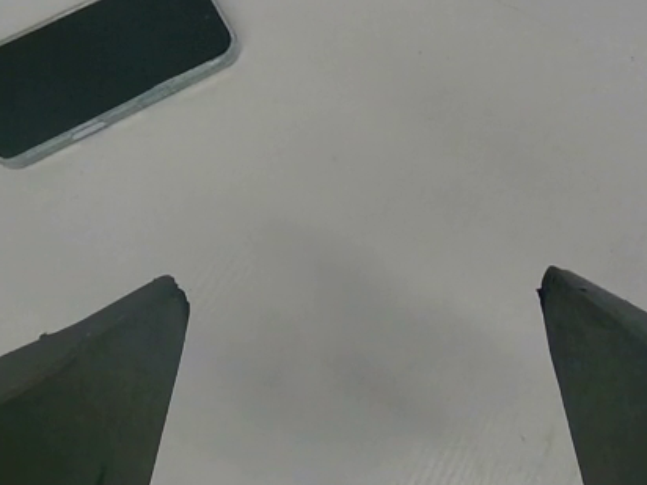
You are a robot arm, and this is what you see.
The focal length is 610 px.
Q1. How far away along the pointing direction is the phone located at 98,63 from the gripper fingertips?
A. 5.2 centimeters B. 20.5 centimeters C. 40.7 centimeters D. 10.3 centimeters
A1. B

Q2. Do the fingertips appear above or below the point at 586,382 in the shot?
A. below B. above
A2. B

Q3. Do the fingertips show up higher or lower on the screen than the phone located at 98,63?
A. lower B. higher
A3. A

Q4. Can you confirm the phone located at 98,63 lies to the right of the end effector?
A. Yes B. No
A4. B

